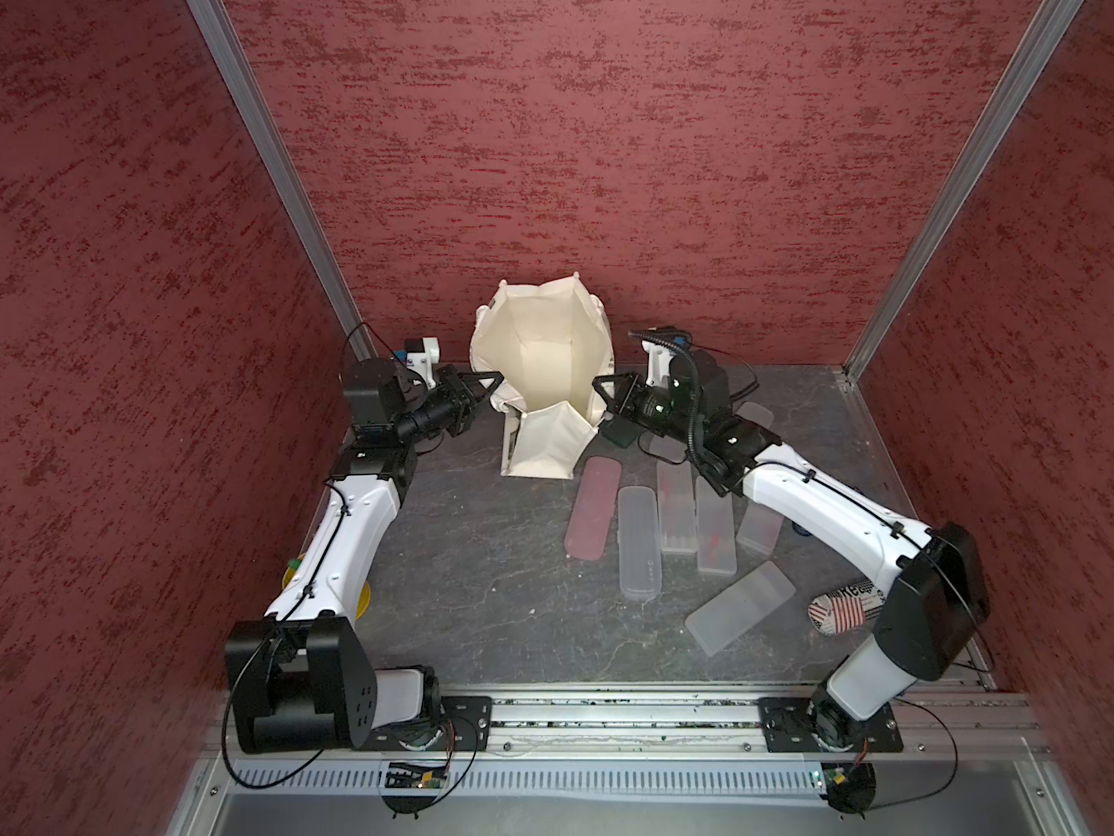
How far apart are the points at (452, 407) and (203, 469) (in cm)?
38.4
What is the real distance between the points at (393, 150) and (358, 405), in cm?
53.0
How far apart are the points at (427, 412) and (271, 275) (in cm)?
47.3
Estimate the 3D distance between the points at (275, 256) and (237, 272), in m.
0.112
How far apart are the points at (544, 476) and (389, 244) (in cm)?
56.1
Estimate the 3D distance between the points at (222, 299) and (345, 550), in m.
0.527
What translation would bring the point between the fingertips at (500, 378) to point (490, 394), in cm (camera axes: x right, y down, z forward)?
-1.0, 2.6, -3.2
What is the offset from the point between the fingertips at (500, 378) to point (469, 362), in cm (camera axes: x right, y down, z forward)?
-4.6, -2.3, -0.8
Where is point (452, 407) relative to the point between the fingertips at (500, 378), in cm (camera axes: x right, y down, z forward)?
-5.4, 4.4, -7.3
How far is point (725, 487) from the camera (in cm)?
60.6
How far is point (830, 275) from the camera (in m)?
1.066
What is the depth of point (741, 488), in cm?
59.1
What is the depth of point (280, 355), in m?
0.900
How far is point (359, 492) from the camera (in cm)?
54.5
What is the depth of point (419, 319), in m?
1.153
